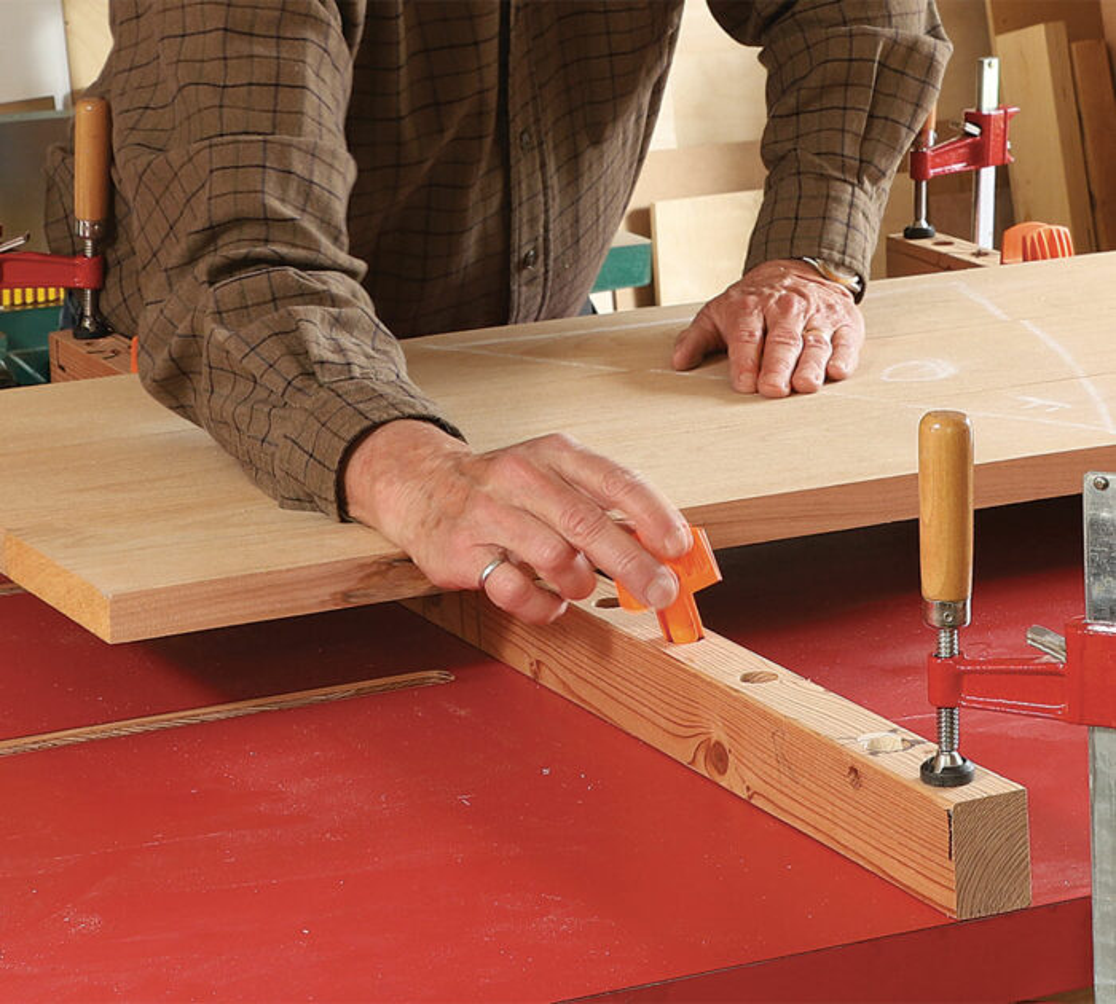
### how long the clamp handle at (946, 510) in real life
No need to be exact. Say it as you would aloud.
eleven centimetres

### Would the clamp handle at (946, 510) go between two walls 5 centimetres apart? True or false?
true

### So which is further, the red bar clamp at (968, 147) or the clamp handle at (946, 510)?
the red bar clamp

